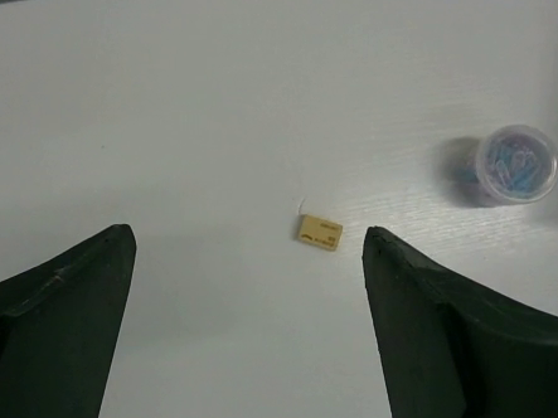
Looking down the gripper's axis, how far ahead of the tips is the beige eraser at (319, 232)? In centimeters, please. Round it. 13 cm
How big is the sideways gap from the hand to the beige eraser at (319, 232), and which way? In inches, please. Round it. Right by 2 in
